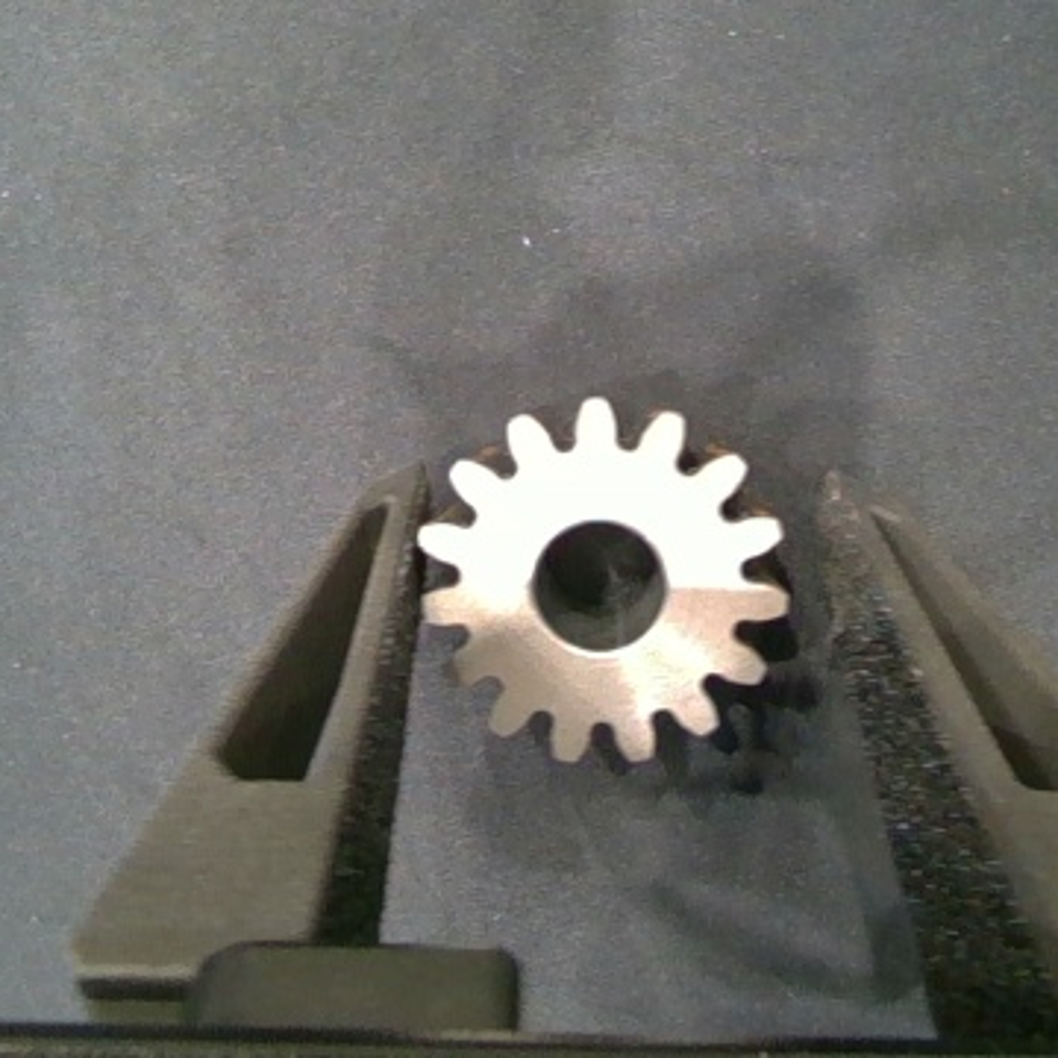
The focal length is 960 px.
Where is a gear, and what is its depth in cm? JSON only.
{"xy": [598, 601], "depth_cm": 12.6}
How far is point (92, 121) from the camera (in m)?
0.127
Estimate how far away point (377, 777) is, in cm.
8.7
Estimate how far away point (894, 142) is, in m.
0.122
